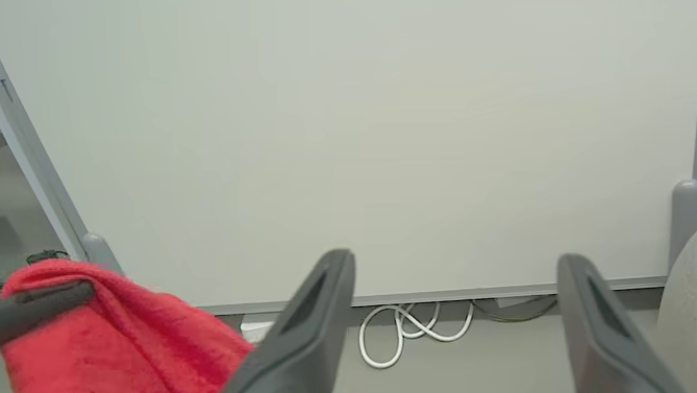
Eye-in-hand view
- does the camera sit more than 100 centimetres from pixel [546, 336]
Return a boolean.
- false
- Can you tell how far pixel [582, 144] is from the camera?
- about 64.8 centimetres
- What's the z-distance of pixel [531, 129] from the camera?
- about 66.0 centimetres
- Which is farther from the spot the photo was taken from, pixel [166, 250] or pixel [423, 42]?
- pixel [166, 250]
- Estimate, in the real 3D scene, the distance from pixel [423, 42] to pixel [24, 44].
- about 55.8 centimetres
